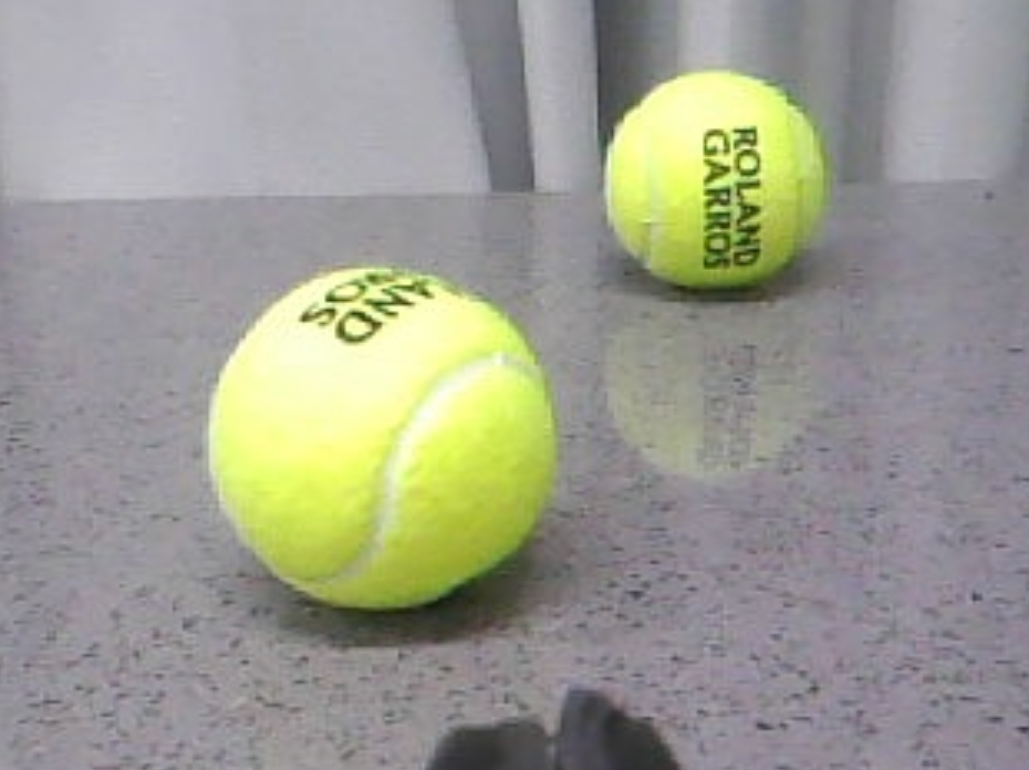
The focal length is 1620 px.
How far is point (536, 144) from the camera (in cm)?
64.3
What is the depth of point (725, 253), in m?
0.494
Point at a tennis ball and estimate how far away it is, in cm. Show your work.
Location: (380, 433)
Edge pixels: (210, 438), (555, 438)
Apparent size = 555 − 210 = 345 px
Actual size ≈ 6.7 cm
Depth = focal length × actual size / apparent size = 1620 × 6.7 / 345 = 31.5 cm
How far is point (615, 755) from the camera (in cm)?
11.1
